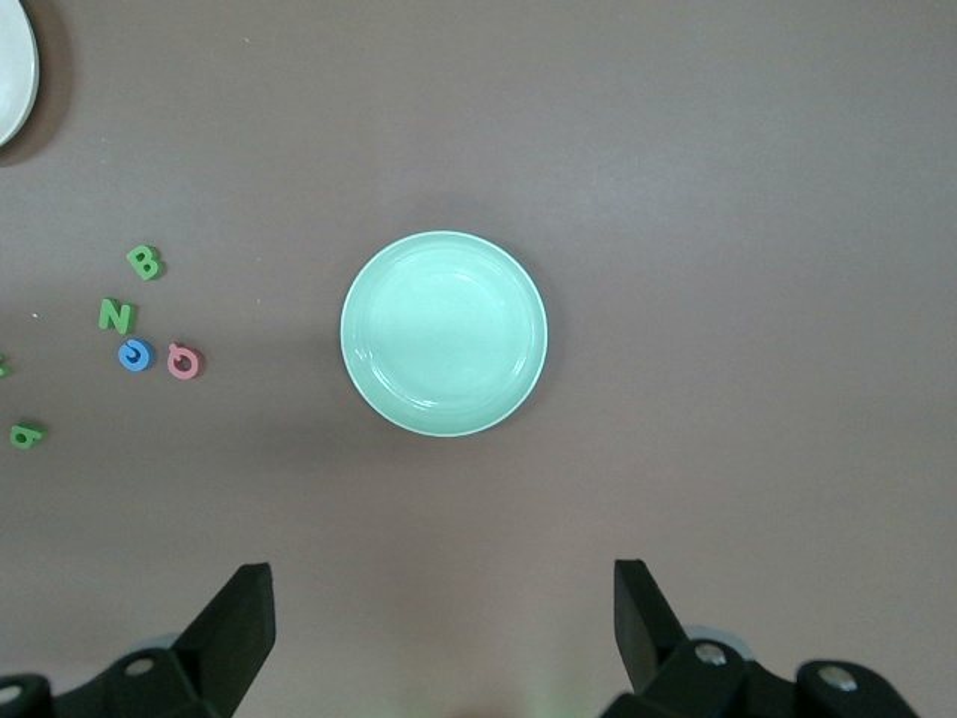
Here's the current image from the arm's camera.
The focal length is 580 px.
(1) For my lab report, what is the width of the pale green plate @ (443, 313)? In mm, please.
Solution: 197 mm
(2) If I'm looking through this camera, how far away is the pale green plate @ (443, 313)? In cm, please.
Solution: 57 cm
